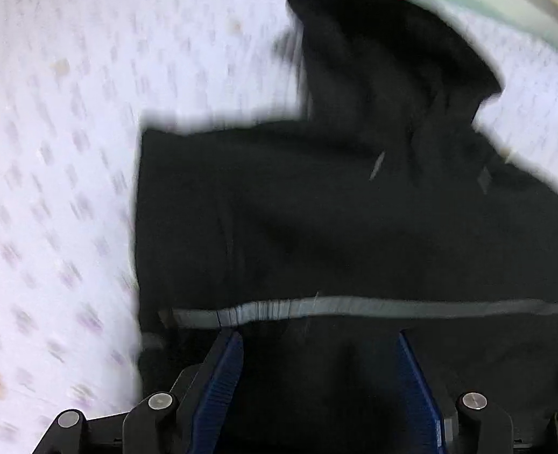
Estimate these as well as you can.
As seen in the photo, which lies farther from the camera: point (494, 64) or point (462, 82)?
point (494, 64)

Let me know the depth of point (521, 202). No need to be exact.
266 millimeters

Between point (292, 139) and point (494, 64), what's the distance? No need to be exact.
513 millimeters

